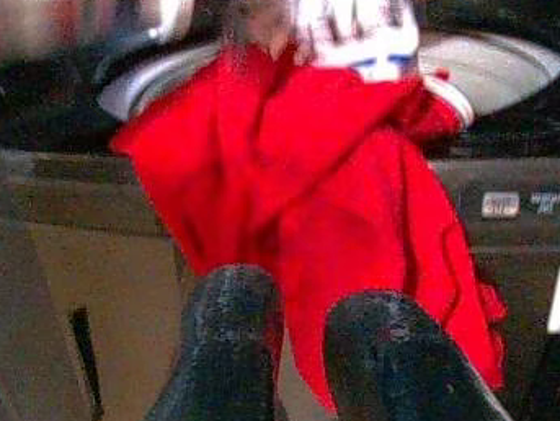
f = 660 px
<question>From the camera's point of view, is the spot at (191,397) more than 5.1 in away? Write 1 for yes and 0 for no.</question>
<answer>0</answer>
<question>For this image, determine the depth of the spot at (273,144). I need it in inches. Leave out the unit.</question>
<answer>14.3</answer>
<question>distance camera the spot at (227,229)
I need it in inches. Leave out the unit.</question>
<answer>14.7</answer>
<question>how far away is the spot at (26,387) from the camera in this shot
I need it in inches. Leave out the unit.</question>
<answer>22.7</answer>
